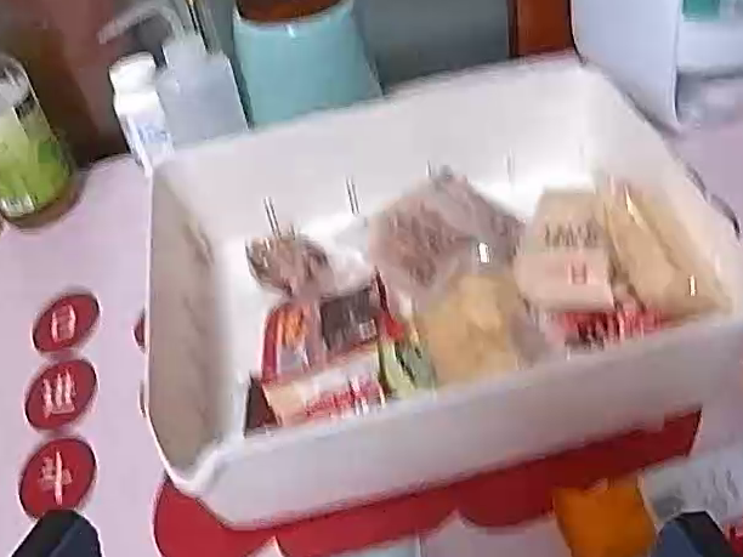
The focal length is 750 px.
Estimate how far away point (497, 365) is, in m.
0.366
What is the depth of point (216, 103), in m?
0.541
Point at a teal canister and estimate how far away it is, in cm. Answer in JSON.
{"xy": [295, 29], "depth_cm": 51.4}
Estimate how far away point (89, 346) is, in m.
0.495
